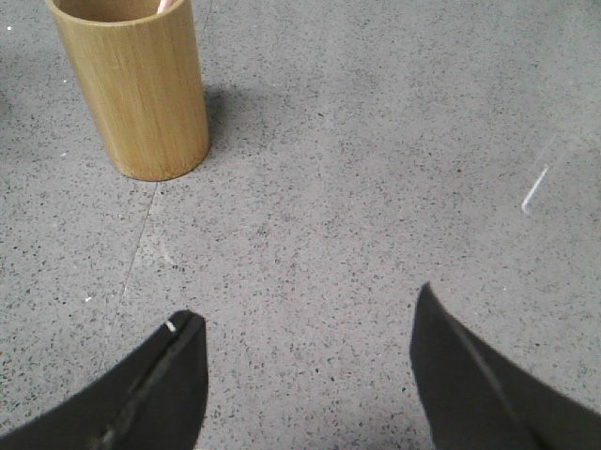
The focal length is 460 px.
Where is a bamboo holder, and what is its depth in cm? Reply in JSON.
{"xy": [136, 89], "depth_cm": 28.6}
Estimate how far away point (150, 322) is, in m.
0.29
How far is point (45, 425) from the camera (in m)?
0.07
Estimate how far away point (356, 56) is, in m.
0.46
